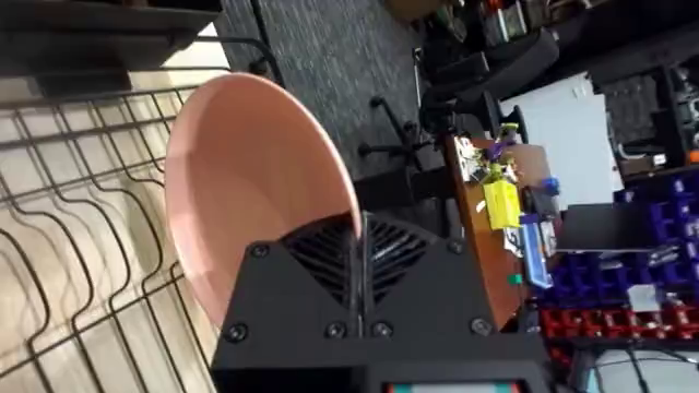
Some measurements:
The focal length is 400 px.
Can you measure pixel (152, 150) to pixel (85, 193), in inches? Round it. 3 inches
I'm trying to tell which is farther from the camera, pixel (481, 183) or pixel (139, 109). pixel (481, 183)
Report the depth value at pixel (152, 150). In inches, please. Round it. 15 inches
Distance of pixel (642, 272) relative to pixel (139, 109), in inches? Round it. 150 inches
